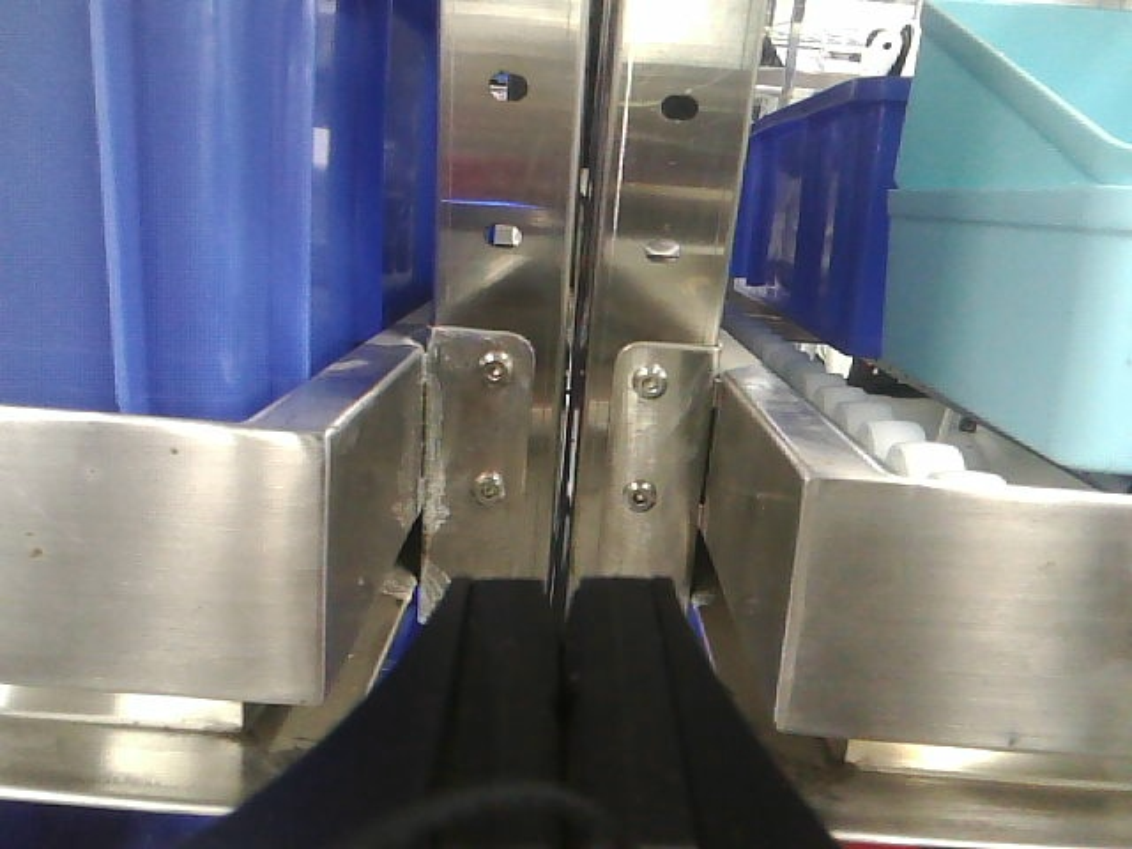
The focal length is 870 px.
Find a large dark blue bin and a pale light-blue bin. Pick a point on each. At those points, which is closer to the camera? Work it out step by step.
Large dark blue bin: at (810, 237), depth ≈ 62.3 cm
Pale light-blue bin: at (1009, 299), depth ≈ 34.5 cm
Depths: 34.5 < 62.3
Closer: pale light-blue bin
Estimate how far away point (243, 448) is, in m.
0.201
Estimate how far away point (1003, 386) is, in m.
0.347
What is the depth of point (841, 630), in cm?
21.4
